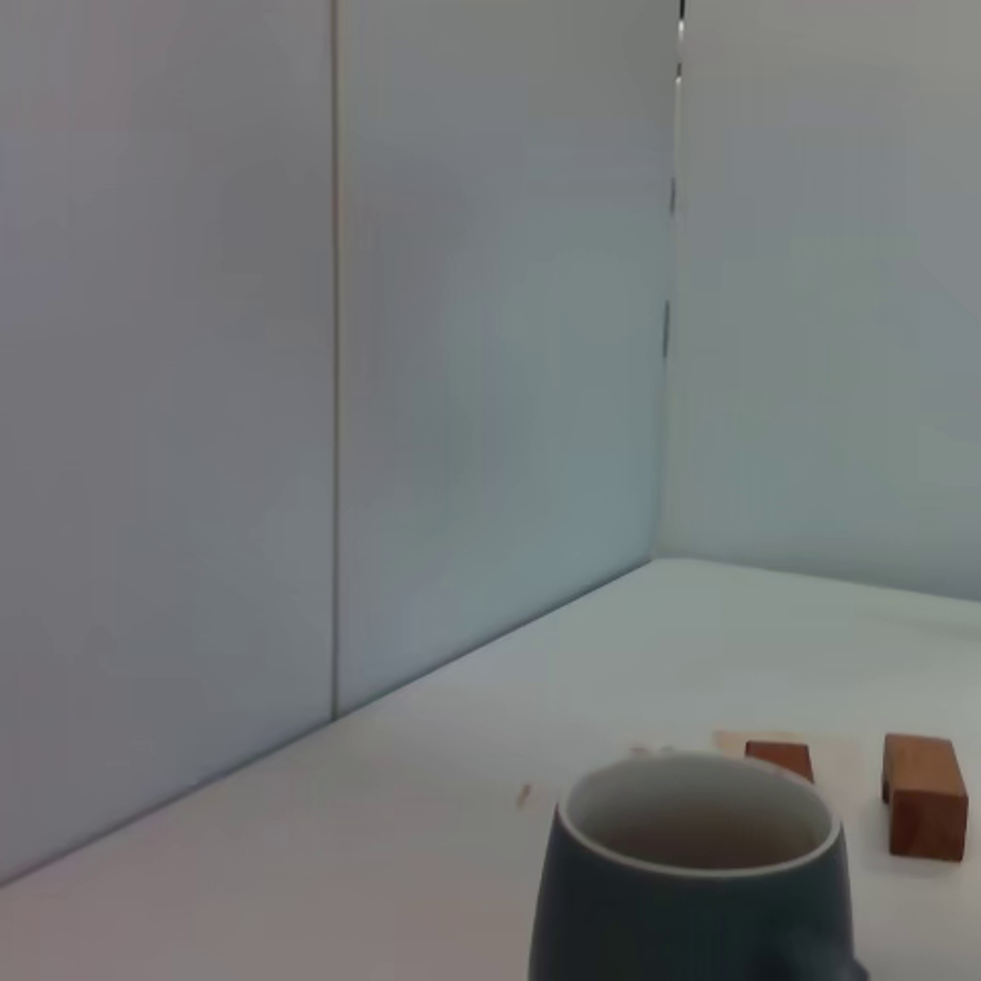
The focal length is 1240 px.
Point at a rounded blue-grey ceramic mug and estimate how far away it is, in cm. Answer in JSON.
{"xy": [669, 898], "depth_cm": 30.8}
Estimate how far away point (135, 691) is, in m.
0.513
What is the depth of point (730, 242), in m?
0.968
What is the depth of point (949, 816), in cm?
50.2
